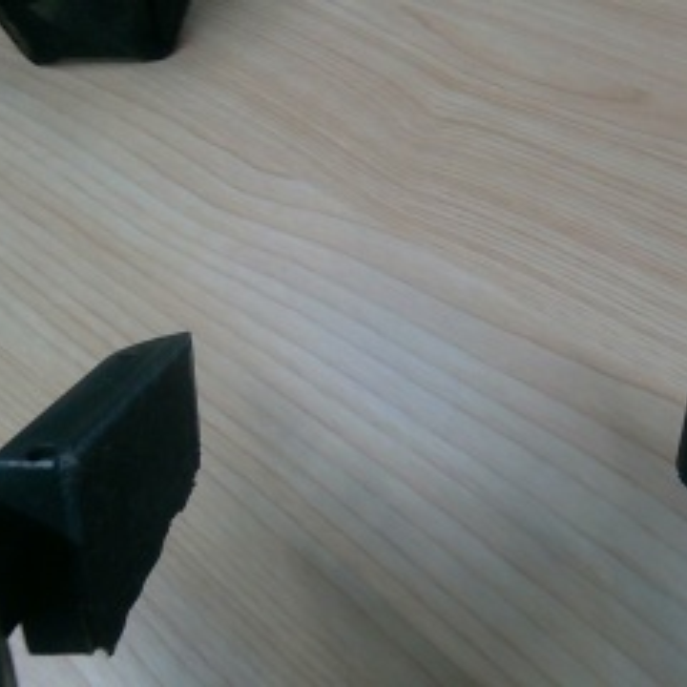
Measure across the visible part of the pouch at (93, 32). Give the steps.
Actual size ≈ 5.8 cm
Endpoints: (7, 32), (178, 32)
Size in pixels = 178 − 7 = 171 px
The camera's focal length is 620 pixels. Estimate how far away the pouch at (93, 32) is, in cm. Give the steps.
Distance = focal length × actual size ÷ size in pixels = 620 × 5.8 ÷ 171 = 21.0 cm
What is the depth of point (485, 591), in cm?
11.7
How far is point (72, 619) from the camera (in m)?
0.066
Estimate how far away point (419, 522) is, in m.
0.125
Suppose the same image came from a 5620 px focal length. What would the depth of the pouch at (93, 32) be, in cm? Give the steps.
Distance = focal length × actual size ÷ size in pixels = 5620 × 5.8 ÷ 171 = 190.6 cm
